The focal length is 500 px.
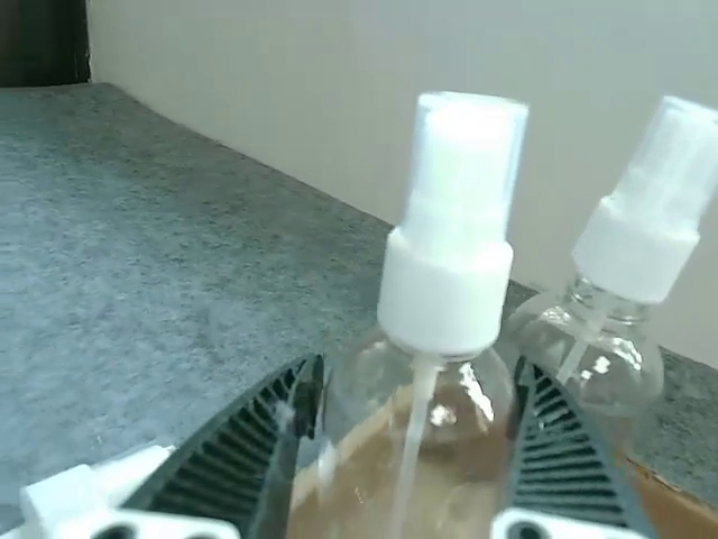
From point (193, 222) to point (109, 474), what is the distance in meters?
0.200

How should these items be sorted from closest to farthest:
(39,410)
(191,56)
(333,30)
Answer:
(39,410), (333,30), (191,56)

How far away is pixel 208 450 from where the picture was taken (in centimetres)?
8.8

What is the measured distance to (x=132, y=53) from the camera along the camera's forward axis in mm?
496

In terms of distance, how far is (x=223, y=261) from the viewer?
11.52 inches

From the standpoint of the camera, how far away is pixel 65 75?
526 millimetres

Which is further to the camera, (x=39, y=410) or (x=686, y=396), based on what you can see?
(x=686, y=396)

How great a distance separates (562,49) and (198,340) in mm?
248

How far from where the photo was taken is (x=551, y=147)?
303 millimetres

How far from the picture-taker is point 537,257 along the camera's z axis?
12.90 inches

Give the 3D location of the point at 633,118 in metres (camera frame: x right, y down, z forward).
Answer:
(0.141, -0.082, 0.274)

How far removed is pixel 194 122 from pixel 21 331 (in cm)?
30.7

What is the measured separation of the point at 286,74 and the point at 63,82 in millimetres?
288

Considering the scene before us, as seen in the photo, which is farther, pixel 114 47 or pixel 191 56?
pixel 114 47

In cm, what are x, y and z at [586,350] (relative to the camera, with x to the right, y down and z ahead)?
(5.2, 1.9, 12.3)

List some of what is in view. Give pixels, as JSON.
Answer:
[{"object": "upright capped bottle", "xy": [449, 280]}]

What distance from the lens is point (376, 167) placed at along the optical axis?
0.377m

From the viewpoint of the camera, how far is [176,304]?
0.251 m
